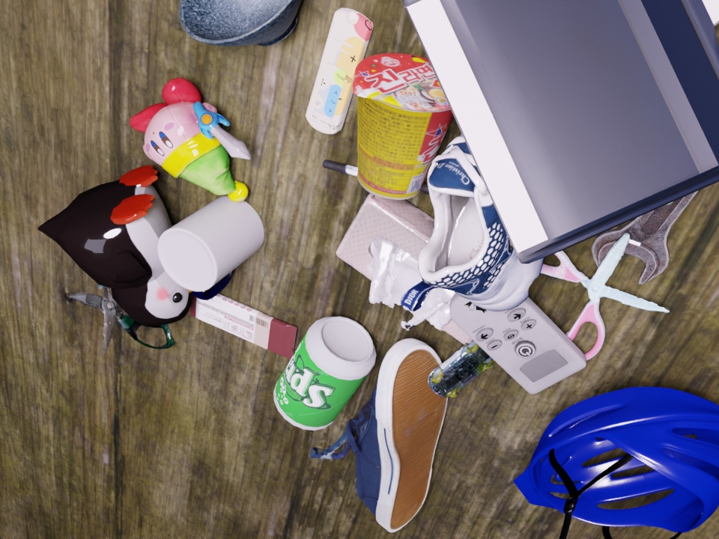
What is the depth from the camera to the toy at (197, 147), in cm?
76.1
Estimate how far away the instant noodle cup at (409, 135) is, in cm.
65.2
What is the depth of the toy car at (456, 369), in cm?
77.8
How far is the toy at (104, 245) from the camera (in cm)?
83.5
